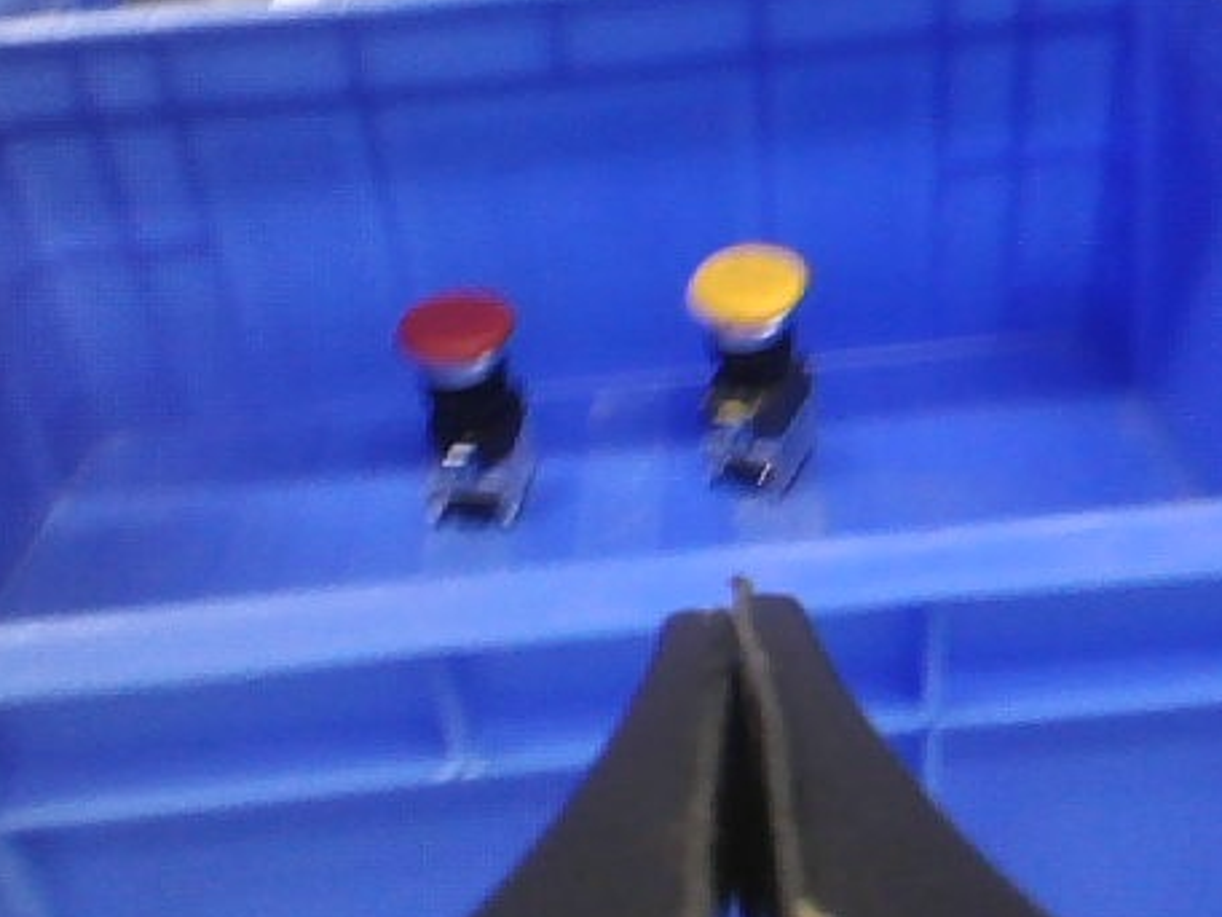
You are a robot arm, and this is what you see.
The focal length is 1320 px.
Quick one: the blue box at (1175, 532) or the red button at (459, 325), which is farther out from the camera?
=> The red button.
